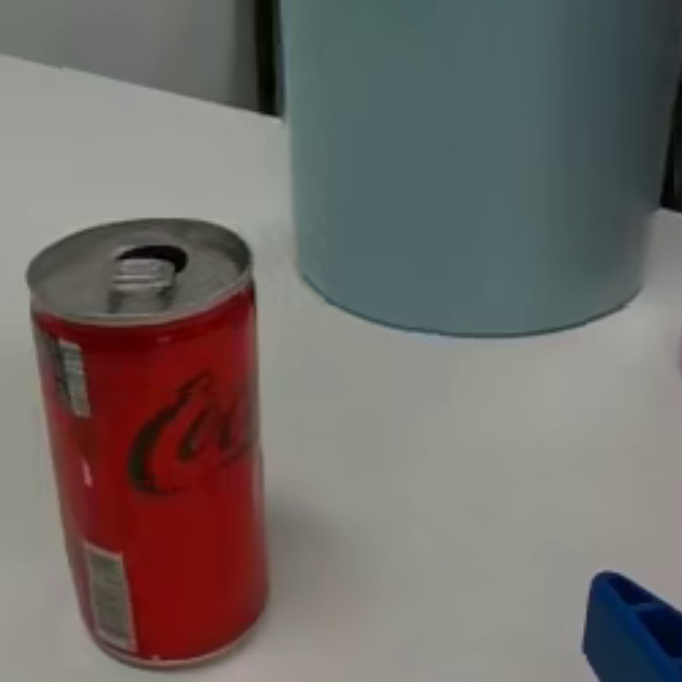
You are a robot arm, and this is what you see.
> Not the length, the width: how wide is the can?
It's about 5 cm across.
> What's the camera's distance to the can?
Maybe 24 cm.
> What's the biggest dimension of the can?
I'd say 11 cm.
